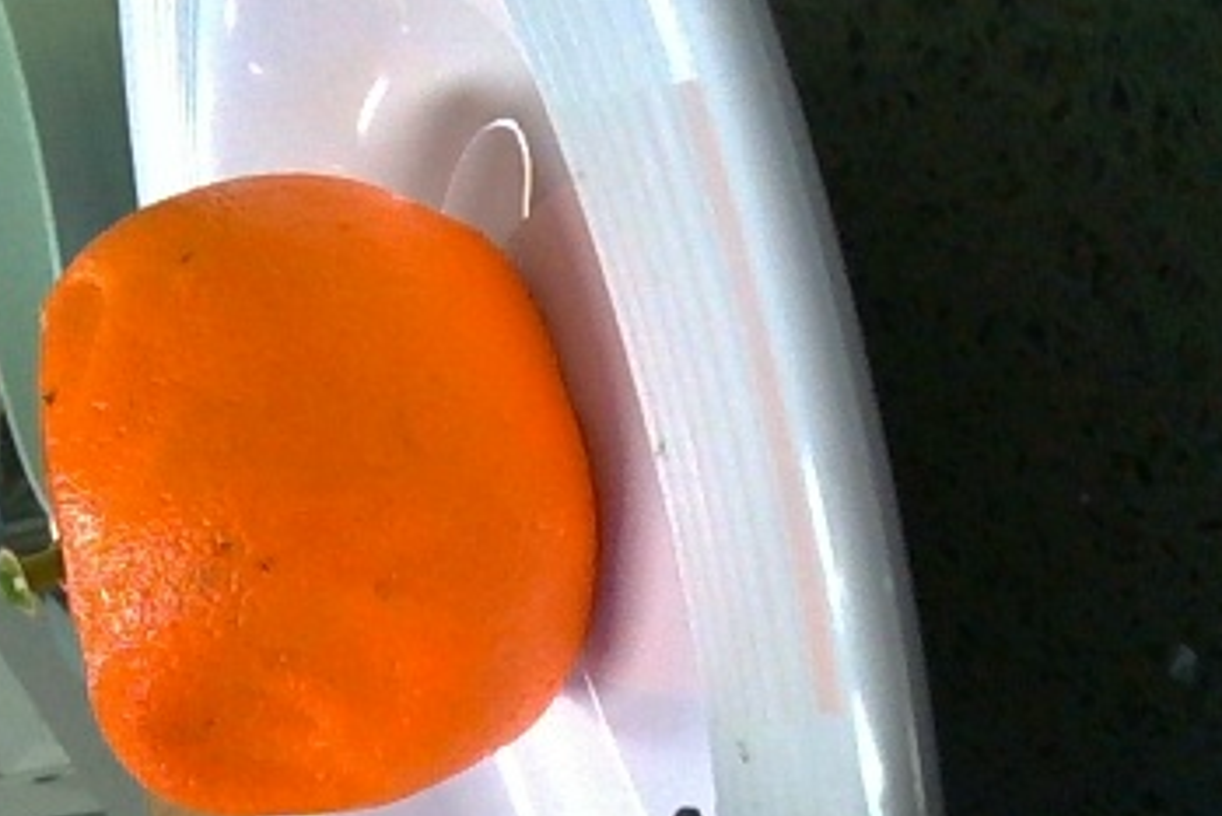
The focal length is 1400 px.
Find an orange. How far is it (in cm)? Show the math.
Position in the image: (323, 485)
Edge pixels: (267, 178), (375, 803)
Span in pixels = √((375 − 267)² + (803 − 178)²) = 634 px
Actual span ≈ 6.7 cm
Distance = focal length × actual span / span in pixels = 1400 × 6.7 / 634 = 14.8 cm
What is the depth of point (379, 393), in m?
0.140
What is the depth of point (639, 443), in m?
0.148
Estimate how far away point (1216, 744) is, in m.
0.121
